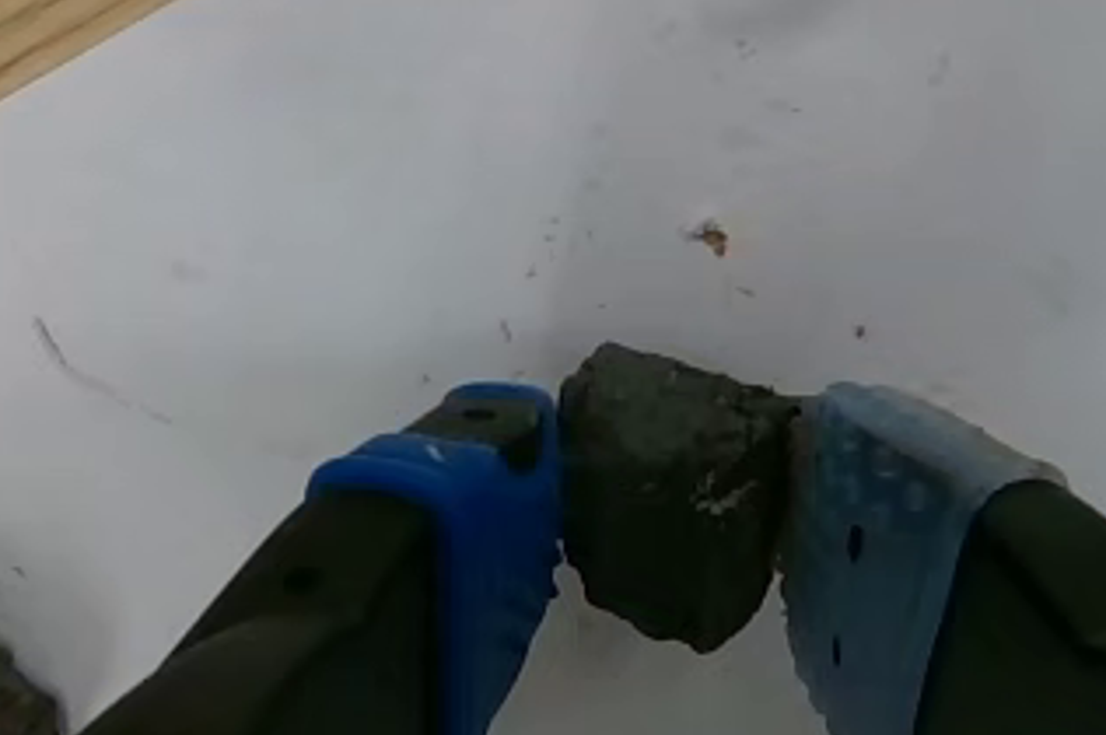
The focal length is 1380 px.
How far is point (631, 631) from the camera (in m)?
0.135
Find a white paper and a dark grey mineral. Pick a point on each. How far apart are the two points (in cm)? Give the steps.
White paper: pixel (1069, 89), depth ≈ 11.4 cm
Dark grey mineral: pixel (677, 488), depth ≈ 12.5 cm
Gap in the image plane ≈ 4.6 cm
Depth gap = 12.5 − 11.4 = 1.1 cm
Total distance = √(gap in the image plane² + depth gap²) = √(4.6² + 1.1²) = 4.7 cm
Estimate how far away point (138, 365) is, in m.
0.126
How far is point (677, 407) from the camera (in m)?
0.127
